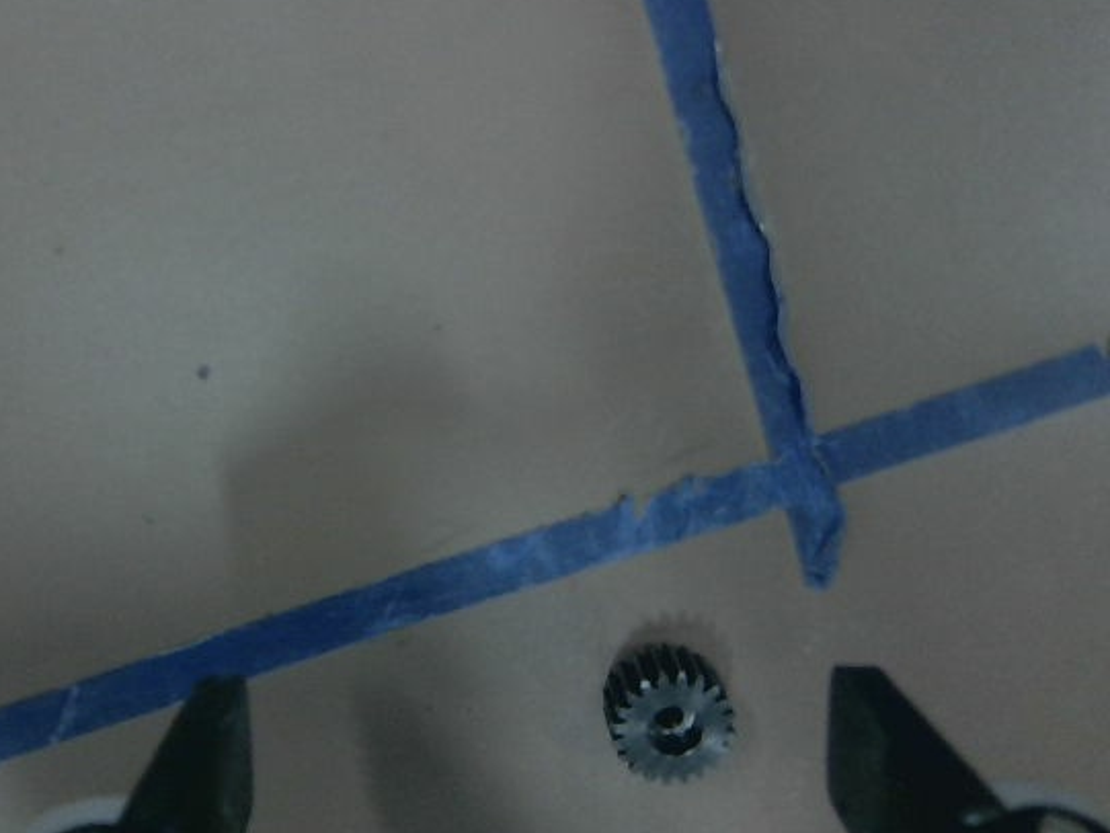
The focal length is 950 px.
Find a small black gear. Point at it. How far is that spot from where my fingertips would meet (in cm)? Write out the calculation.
Where the fingertips would meet: at (532, 691), depth ≈ 16.0 cm
Small black gear: at (669, 715), depth ≈ 17.1 cm
Forward = object depth - fingertip depth = 17.1 - 16.0 = 1.1 cm
Right of the fingertips ≈ 2.6 cm
Down from the fingertips ≈ 0.8 cm
Distance = √(forward² + right² + down²) = √(1.1² + 2.6² + 0.8²) = 2.9 cm
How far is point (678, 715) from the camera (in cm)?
17.2
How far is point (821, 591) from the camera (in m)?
0.172
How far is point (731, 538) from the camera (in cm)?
17.0
